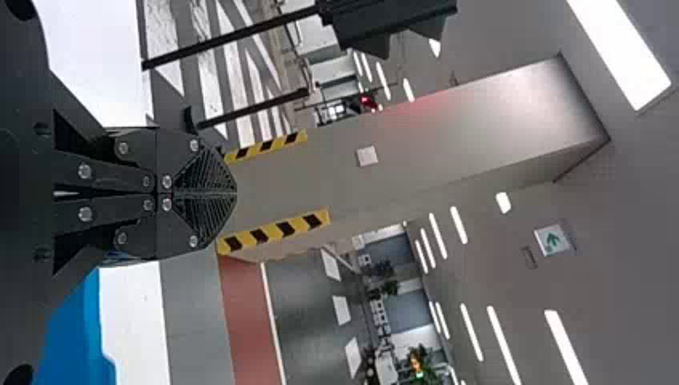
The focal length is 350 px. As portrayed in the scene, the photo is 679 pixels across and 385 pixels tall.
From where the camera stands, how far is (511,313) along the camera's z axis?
4991 millimetres

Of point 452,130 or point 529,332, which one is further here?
point 529,332

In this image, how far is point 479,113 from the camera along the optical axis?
2.41m

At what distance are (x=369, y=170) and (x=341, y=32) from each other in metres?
0.88

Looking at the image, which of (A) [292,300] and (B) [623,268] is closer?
(B) [623,268]

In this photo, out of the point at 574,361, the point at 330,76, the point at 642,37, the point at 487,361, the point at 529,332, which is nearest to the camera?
the point at 642,37

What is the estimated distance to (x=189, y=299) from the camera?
1.90 m

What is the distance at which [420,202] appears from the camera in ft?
8.30

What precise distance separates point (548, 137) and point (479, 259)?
12.598 feet

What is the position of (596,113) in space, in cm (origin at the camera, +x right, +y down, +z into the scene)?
(166.6, -51.6, 228.3)

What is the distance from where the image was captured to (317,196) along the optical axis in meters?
2.36

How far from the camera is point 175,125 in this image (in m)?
2.31

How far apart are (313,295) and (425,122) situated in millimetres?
3421

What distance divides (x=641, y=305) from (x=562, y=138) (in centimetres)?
130.0

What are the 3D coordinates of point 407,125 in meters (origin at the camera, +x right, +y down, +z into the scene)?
(0.440, -0.457, 2.447)

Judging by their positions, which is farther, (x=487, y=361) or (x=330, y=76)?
(x=330, y=76)

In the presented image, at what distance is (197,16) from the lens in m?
3.40

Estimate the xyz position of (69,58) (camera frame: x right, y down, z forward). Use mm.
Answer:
(-334, -161, 419)

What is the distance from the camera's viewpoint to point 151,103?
82.23 inches

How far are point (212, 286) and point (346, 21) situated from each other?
70.38 inches

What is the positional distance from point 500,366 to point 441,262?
8.596 ft

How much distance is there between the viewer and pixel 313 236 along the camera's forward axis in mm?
2624

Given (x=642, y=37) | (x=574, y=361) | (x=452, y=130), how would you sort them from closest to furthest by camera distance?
(x=642, y=37) → (x=452, y=130) → (x=574, y=361)
